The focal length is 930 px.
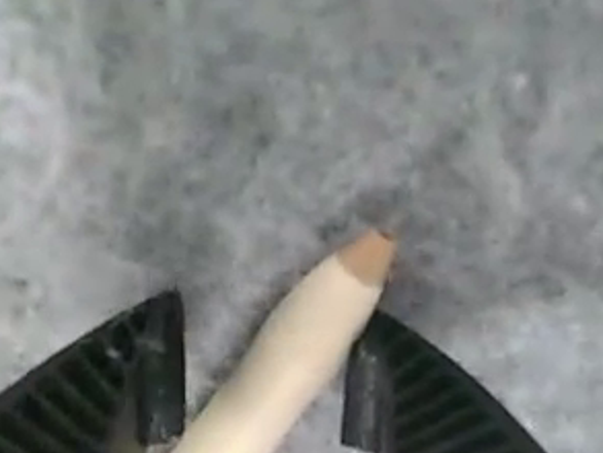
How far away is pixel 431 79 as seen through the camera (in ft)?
0.349

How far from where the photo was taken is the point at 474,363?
4.81 inches

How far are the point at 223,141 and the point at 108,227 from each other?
19 mm

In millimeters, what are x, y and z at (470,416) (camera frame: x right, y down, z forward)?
(19, 21, 107)

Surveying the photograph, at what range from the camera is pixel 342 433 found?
122 mm

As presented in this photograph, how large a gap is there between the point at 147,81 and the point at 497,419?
56mm

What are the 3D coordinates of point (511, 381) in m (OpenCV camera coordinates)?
(0.027, 0.020, 0.123)

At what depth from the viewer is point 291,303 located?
11.9cm

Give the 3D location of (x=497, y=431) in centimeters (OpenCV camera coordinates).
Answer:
(2.1, 2.3, 10.5)

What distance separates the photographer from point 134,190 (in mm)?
113

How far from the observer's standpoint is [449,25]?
0.341ft

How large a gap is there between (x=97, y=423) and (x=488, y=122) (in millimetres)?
56

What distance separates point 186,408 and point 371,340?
30mm

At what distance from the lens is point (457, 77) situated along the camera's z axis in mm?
106

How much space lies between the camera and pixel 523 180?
0.111 metres

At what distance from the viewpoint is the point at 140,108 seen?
0.356 ft

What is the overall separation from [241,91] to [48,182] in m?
0.027
